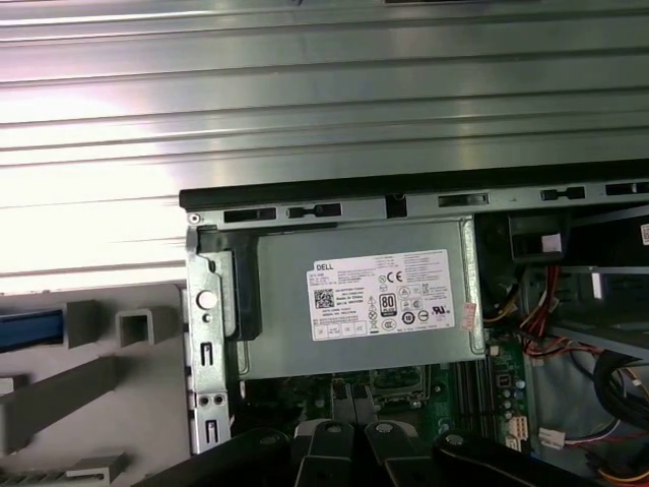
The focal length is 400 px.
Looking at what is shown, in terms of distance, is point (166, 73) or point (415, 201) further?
point (166, 73)

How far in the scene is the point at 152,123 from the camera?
38.0 cm

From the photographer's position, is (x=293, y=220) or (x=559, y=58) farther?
(x=559, y=58)

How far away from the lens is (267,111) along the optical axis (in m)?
0.38

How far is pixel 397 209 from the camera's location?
211 mm

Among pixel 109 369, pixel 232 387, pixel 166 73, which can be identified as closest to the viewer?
pixel 232 387

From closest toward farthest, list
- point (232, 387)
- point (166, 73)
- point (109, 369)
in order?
point (232, 387)
point (109, 369)
point (166, 73)

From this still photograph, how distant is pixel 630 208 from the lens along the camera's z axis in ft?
0.81

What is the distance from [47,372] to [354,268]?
31.7 centimetres

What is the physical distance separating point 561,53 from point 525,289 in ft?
0.78

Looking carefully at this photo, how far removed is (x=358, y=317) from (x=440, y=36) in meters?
0.31

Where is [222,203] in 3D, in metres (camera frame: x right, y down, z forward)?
(-0.052, -0.020, 0.207)

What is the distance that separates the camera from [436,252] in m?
0.22

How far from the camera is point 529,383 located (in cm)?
35.9

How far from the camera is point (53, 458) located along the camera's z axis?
35.2 centimetres

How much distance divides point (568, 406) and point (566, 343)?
7.8 centimetres

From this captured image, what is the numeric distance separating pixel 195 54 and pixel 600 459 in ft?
1.75

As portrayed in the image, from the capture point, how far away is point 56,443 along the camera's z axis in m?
0.35

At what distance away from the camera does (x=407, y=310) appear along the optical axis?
0.22 metres

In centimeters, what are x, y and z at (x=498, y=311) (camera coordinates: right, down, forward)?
(13.7, 5.4, 31.4)

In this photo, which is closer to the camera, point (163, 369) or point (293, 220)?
point (293, 220)

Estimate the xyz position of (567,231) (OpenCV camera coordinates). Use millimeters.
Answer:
(136, -7, 223)

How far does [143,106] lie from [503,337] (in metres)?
0.39
